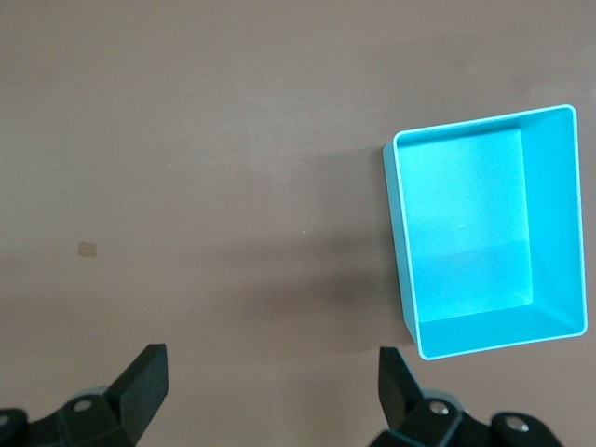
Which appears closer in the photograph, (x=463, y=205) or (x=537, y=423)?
(x=537, y=423)

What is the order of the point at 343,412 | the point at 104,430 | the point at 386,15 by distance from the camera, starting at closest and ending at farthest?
1. the point at 104,430
2. the point at 386,15
3. the point at 343,412

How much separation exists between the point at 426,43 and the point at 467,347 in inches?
17.87

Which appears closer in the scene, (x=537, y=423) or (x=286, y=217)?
(x=537, y=423)

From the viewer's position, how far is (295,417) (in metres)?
0.618

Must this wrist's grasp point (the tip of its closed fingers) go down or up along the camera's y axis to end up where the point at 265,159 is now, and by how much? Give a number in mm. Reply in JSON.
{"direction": "up", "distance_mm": 161}

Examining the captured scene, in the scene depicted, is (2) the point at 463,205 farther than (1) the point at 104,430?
Yes

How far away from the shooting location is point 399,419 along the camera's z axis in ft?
0.382

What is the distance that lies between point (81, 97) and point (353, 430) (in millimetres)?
703

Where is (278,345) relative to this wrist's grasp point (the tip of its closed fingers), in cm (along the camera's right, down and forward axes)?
(-2.5, 14.2, 43.8)

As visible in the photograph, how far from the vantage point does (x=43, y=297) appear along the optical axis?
58.4cm

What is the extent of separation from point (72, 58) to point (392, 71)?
48.6 cm

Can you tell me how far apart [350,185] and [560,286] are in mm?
350

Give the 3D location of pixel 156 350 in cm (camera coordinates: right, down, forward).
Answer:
(-5.7, 5.0, 14.3)

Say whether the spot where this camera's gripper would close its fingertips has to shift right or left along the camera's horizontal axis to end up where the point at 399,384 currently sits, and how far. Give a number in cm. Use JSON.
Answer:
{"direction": "right", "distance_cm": 4.4}

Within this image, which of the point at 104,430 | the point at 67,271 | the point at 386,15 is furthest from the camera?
the point at 67,271

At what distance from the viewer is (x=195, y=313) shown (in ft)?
1.941

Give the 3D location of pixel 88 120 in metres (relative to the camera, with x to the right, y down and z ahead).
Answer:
(-0.326, -0.161, 0.550)

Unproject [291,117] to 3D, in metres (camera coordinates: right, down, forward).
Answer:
(-0.013, -0.165, 0.555)

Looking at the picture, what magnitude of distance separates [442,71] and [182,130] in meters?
0.410

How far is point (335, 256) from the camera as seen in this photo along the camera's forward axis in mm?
584

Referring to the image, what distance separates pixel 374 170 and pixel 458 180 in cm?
13.6

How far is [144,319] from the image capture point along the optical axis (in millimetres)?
592

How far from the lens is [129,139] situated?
0.555 m

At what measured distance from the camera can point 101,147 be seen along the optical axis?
0.556 metres

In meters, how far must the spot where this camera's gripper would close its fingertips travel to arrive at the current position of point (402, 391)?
0.066

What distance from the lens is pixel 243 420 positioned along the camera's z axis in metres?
0.617
